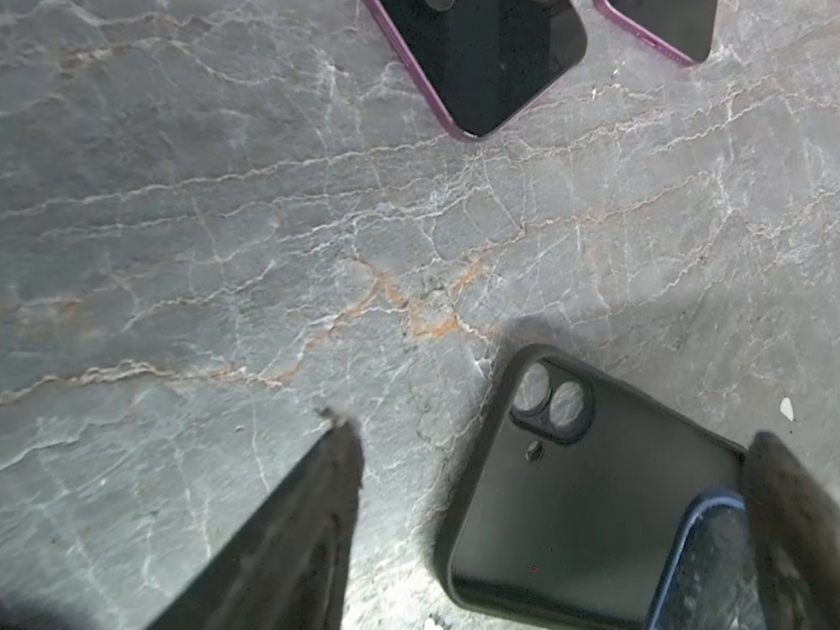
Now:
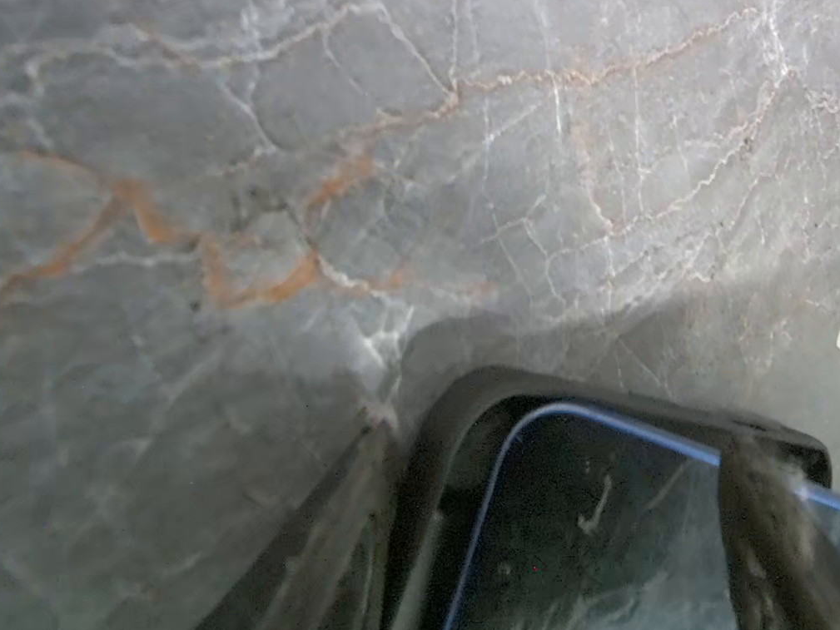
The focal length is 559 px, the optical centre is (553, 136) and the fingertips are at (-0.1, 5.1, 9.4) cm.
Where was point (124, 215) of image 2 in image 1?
[381, 288]
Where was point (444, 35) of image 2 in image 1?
[518, 199]
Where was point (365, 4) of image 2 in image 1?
[482, 185]
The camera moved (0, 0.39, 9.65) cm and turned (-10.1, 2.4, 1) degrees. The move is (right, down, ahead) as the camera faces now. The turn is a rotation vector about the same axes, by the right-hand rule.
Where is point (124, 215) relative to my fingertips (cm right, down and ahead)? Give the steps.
Same point in image 1: (381, 288)
Lens distortion: small
Without the rotation = (381, 288) rotated by (10.1, -2.4, -1) degrees = (363, 190)
Disparity in x = 363 - 124 = 239 px
Pixels from centre = 363 - 553 = -190 px
Depth = (focal length × move right - pixels from centre × move ahead) / disparity = (559 × 0 - (-190) × 9.65) / 239 = (0 - (-1833.5)) / 239 = 1833.5 / 239 = 7.7 cm
Right of the camera = (x - centre x) × depth / focal length = (124 - 553) × 7.7 / 559 = -5.9 cm
Down from the camera = (y - centre y) × depth / focal length = (215 - 136) × 7.7 / 559 = 1.1 cm
From the fingertips = (right, down, depth) - fingertips = (-5.9, 1.1, 7.7) - (-0.1, 5.1, 9.4) = (-5.8, -4.0, -1.7) cm
If I closed now, would that point be between the fingertips? no
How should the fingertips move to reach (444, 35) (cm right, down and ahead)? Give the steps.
Same point in image 1: (518, 199)
Lens distortion: small, but non-square pixels can throw off triangulation
Estimated depth ≈ 10.7 cm
Right of the camera = (x - centre x) × depth / focal length = (444 - 553) × 10.7 / 559 = -2.1 cm
Down from the camera = (y - centre y) × depth / focal length = (35 - 136) × 10.7 / 559 = -1.9 cm
From the fingertips = (right, down, depth) - fingertips = (-2.1, -1.9, 10.7) - (-0.1, 5.1, 9.4) = (-2.0, -7.0, 1.3) cm
If I closed now, would that point be between the fingertips? no
